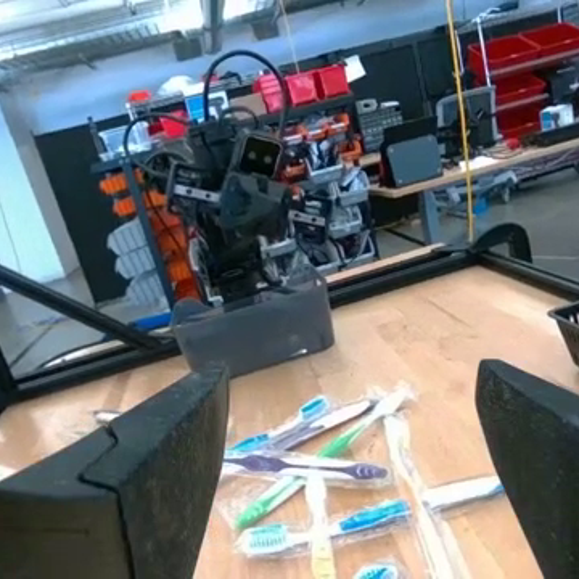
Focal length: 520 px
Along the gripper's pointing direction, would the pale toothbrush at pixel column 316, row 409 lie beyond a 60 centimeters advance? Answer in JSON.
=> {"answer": false}
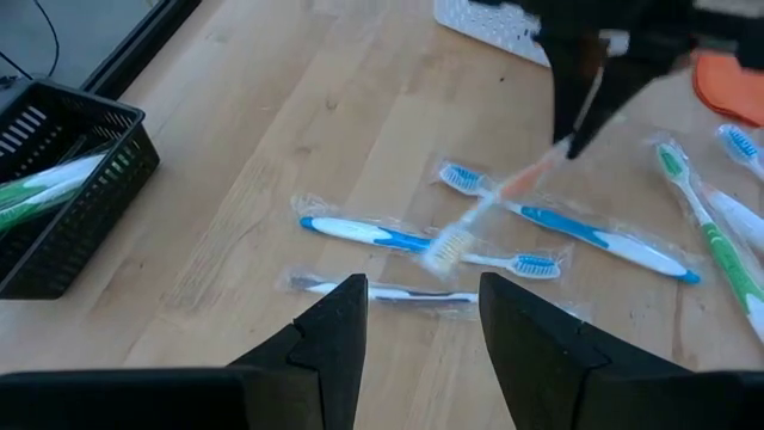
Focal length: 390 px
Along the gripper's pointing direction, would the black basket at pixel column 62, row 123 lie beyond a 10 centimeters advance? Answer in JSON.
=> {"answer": true}
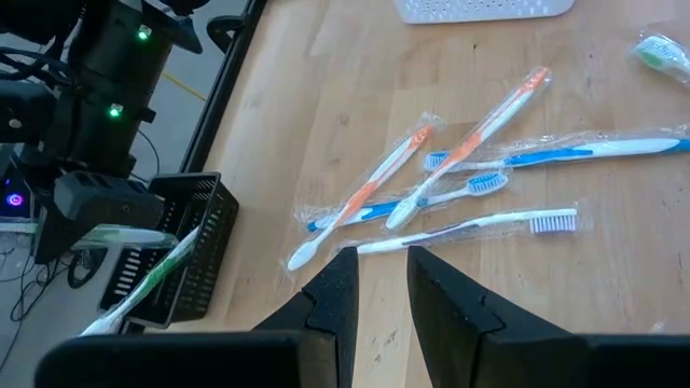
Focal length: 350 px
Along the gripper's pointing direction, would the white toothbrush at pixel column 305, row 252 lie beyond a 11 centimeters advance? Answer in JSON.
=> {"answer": true}
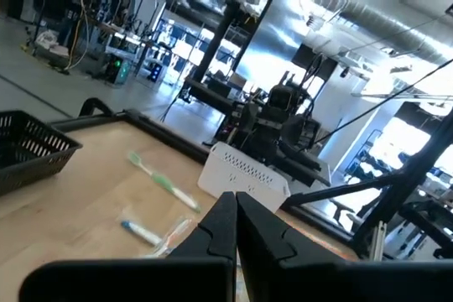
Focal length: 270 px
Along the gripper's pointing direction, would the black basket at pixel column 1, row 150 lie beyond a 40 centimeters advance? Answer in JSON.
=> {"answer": false}
